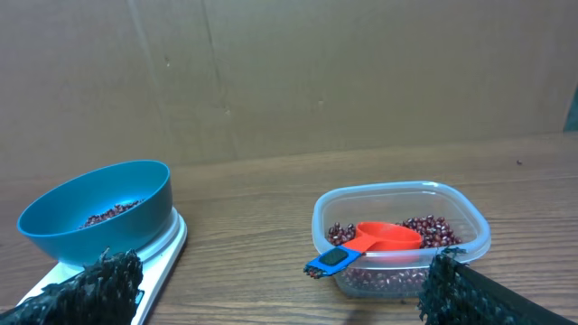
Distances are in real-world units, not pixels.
Q1. What's the straight distance from the spot at <556, 44> over to the spot at <182, 68>?
A1. I'd say 67.6 centimeters.

Q2. What's the camera's distance to the spot at <325, 153>?
A2. Close to 62.3 centimeters.

Q3. Report the depth value at the spot at <556, 44>.
A3. About 50.3 centimeters.

Q4. Distance from camera: which is greater, the spot at <100, 217> or the spot at <209, 177>?
A4. That's the spot at <209, 177>.

